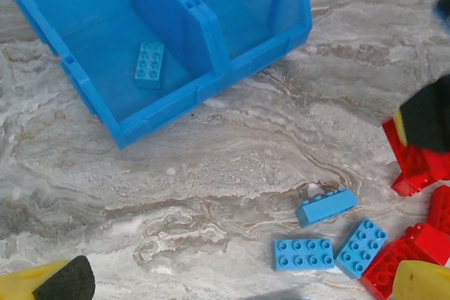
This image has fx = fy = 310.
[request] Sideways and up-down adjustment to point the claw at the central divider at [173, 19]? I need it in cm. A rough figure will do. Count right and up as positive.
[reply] (-8, +7)
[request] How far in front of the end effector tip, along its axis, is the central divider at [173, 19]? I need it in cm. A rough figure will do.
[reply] 36
